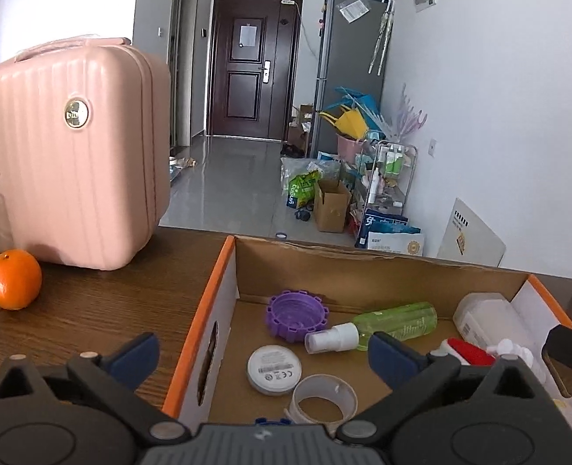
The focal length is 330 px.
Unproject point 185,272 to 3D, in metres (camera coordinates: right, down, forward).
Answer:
(-0.108, 0.043, 0.342)

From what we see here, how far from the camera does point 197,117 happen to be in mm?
4039

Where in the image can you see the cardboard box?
(376, 269)

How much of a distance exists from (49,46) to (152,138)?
0.191m

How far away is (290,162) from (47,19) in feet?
8.326

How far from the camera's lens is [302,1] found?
3.563 meters

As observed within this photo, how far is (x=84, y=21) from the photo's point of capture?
1.832m

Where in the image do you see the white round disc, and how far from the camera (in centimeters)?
(274, 369), 23.1 centimeters

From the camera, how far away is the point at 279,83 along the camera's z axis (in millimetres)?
4145

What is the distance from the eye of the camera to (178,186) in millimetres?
2676

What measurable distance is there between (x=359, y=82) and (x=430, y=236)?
5.466 feet

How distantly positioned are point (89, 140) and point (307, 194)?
220.8cm

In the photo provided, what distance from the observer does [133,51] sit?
256 millimetres

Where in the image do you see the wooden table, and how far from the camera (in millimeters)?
(100, 309), 271 millimeters

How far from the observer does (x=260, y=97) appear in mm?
4245

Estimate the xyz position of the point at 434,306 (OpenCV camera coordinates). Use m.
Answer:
(0.155, 0.074, 0.309)

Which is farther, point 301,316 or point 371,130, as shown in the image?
point 371,130

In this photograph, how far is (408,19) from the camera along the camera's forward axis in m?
1.886

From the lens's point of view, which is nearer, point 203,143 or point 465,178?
point 465,178

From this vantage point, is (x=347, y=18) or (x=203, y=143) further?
(x=203, y=143)
